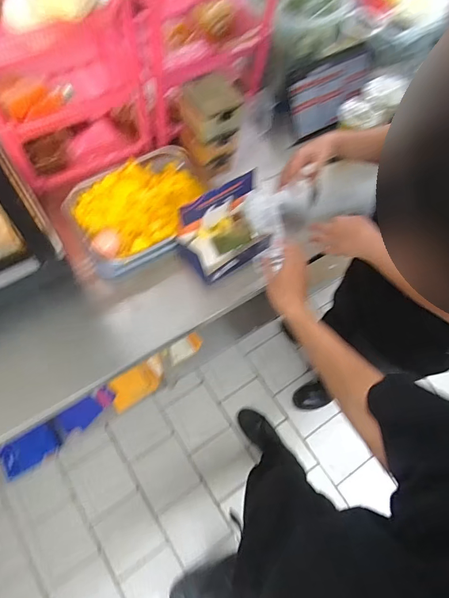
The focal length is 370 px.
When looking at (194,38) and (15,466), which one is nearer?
(194,38)

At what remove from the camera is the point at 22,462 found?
48.18 inches

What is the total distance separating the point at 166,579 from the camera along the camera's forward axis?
130.0 cm

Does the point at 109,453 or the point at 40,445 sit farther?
the point at 109,453

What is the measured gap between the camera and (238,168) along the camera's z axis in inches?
38.88

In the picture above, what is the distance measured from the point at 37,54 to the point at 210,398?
4.138 ft

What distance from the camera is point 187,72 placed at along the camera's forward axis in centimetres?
86.9

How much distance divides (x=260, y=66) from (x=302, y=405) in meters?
1.202

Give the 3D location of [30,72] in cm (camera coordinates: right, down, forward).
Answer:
(-33.6, -39.4, 65.1)

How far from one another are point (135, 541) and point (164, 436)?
0.368 m

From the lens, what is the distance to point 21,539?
1.337 metres

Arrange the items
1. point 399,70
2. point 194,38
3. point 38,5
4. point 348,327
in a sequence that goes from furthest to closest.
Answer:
1. point 348,327
2. point 399,70
3. point 194,38
4. point 38,5

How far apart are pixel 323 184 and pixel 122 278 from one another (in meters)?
0.606

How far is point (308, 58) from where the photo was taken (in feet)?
2.969

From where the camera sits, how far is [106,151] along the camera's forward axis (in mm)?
904

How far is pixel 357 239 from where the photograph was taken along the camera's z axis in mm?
723

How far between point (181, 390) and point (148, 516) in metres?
0.467

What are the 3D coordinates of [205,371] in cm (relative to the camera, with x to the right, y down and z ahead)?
(-7.9, 30.6, 158.6)

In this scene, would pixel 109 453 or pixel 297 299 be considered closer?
pixel 297 299

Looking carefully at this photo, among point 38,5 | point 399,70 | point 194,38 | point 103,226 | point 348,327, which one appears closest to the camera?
point 38,5

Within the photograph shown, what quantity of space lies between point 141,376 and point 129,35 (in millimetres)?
997

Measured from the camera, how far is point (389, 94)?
928mm

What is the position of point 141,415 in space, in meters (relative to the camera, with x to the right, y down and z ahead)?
(-0.327, 0.461, 1.483)
